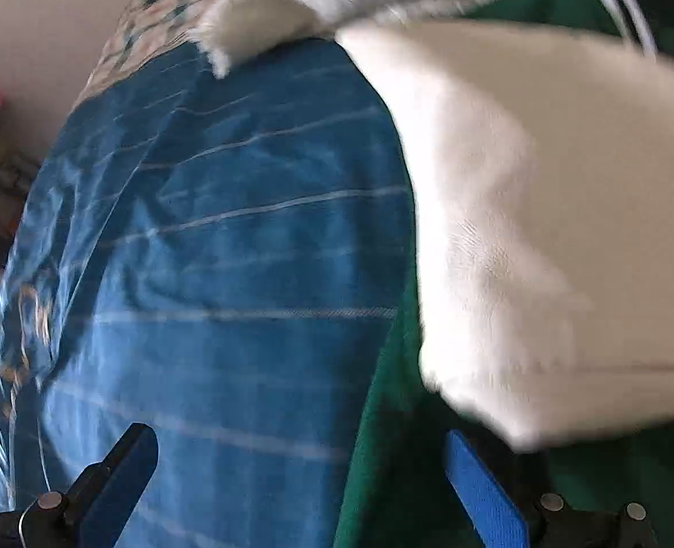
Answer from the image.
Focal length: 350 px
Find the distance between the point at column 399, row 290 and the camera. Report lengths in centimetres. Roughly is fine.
It's about 16 cm away.
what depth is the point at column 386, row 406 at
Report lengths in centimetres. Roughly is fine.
Roughly 13 cm.
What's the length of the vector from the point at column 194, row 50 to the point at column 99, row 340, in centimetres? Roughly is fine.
My estimate is 36 cm.
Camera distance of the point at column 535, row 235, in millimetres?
It's roughly 97 mm from the lens.
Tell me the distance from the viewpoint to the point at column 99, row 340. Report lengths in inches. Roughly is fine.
Estimated at 9 in.
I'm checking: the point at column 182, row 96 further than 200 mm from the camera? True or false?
True.
